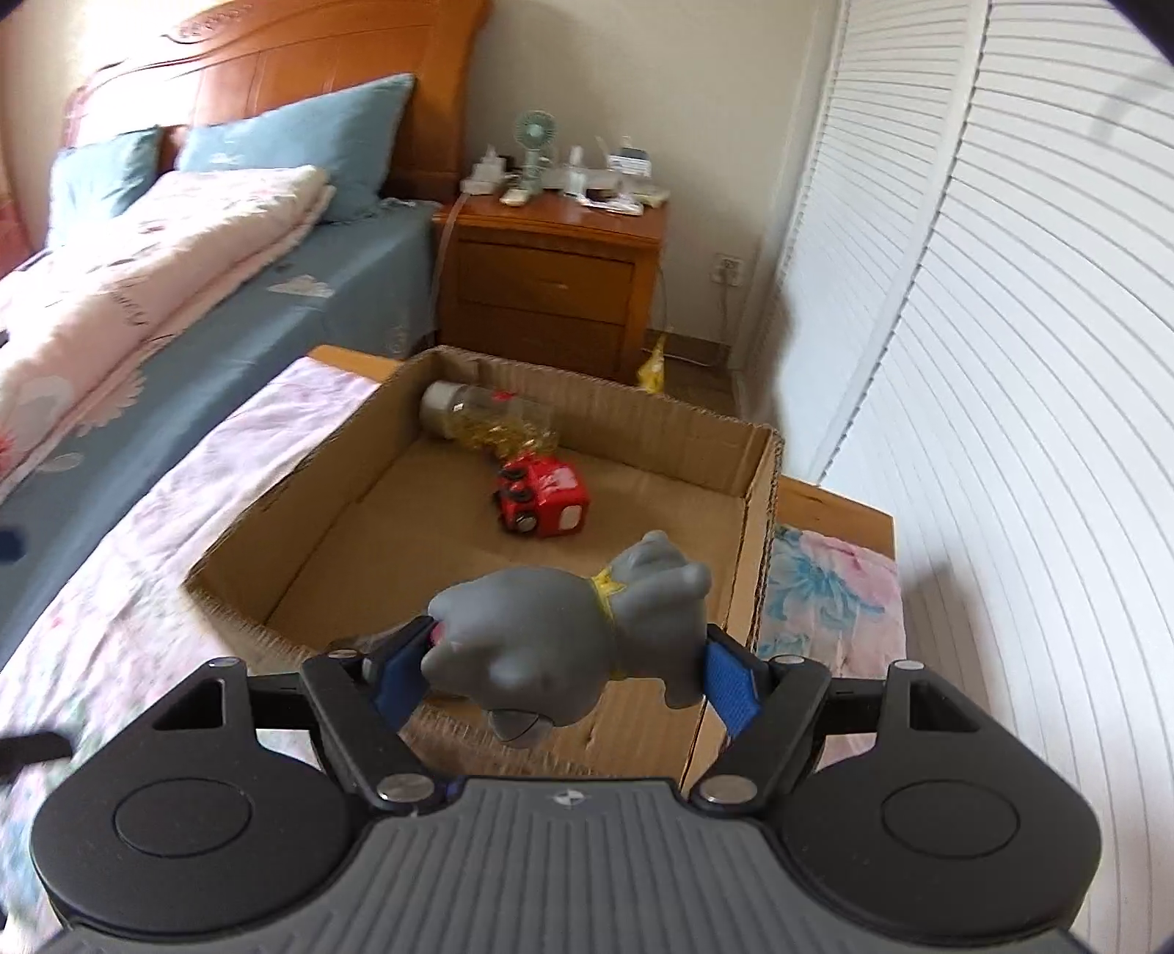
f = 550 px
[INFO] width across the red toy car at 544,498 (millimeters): 55
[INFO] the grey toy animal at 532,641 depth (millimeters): 109
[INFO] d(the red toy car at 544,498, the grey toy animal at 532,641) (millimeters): 214
